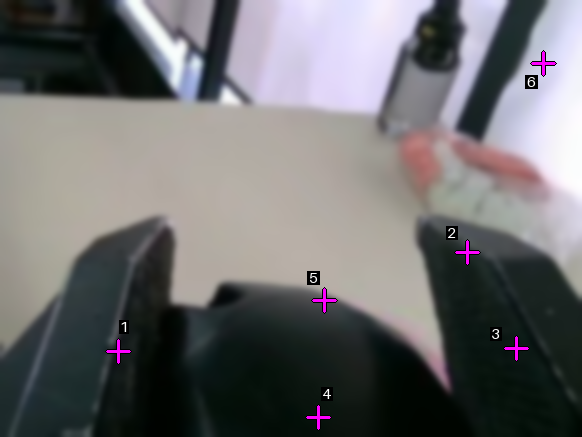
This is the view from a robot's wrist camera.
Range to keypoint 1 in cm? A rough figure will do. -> 7 cm
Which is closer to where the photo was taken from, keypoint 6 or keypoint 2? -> keypoint 2
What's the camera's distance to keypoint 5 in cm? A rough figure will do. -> 9 cm
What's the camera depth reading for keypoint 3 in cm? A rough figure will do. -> 7 cm
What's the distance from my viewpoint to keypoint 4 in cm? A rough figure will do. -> 7 cm
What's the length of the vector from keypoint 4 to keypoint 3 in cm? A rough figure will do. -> 2 cm
